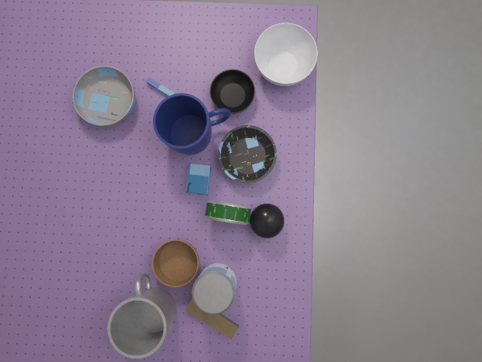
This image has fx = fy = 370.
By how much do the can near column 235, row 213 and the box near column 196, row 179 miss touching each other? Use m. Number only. 0.019
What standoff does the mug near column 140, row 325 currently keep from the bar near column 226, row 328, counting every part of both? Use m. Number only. 0.018
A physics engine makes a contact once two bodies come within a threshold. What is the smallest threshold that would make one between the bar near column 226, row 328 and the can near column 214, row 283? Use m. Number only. 0.012
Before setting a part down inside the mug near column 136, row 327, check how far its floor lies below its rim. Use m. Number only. 0.109
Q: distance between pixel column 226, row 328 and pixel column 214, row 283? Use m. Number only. 0.141
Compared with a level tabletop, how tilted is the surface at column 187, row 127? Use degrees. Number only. 0
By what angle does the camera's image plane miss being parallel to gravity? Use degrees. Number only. 85
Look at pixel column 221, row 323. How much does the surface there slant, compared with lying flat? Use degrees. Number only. 0
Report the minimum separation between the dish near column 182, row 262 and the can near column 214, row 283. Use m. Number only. 0.007
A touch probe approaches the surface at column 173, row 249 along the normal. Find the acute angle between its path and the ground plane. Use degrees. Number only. 90
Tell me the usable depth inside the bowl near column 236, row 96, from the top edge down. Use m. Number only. 0.026
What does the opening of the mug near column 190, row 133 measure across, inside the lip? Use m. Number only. 0.091
